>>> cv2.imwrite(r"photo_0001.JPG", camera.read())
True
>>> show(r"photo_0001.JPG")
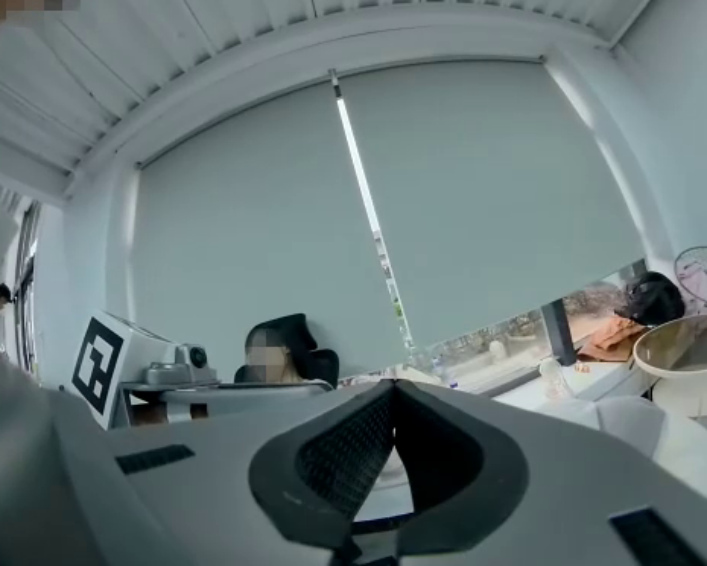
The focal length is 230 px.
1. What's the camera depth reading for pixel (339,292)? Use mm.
1096 mm
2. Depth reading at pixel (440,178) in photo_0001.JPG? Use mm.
1067 mm
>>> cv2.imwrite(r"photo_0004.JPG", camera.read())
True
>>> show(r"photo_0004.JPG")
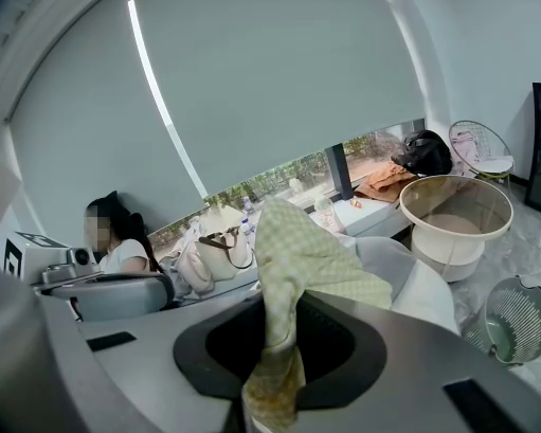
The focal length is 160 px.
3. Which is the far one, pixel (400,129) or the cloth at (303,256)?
pixel (400,129)
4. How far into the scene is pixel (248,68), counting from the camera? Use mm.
634 mm
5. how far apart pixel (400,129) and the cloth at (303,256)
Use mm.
1761 mm
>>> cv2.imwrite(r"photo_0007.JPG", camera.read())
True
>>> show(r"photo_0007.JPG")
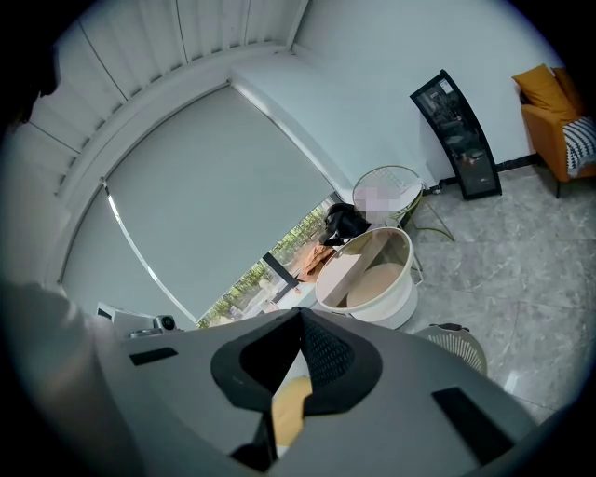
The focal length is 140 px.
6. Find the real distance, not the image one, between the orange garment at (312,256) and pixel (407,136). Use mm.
1731 mm
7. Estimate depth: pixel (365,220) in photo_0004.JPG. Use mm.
836 mm
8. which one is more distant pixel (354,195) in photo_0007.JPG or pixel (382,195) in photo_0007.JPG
pixel (354,195) in photo_0007.JPG
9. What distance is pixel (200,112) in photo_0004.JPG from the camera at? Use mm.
698 mm
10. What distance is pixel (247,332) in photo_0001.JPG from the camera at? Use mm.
1160 mm
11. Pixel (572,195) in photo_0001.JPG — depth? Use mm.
922 mm
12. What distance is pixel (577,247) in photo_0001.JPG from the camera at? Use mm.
900 mm
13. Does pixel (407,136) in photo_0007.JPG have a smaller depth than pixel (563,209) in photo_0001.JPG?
no
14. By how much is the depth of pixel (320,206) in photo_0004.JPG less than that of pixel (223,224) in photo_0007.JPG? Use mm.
204 mm
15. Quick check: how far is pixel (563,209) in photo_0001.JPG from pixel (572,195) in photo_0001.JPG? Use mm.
141 mm
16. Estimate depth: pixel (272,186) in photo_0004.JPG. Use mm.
1338 mm
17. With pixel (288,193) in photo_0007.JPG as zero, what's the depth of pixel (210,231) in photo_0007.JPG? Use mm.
-184 mm
